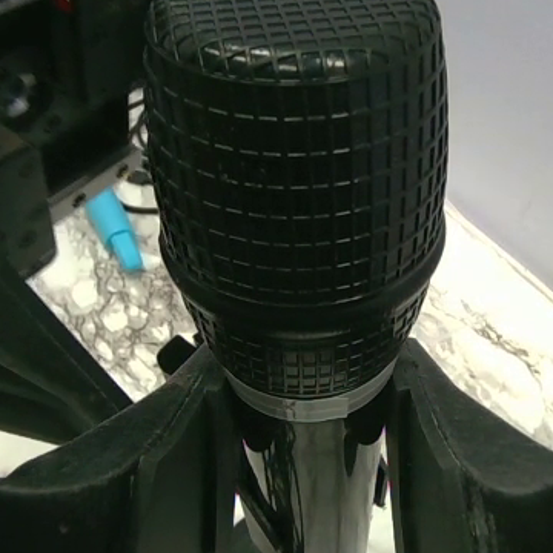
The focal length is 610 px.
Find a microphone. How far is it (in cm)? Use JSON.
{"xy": [295, 91], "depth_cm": 6.3}
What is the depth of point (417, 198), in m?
0.079
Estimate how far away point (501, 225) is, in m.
0.631
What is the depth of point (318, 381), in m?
0.096
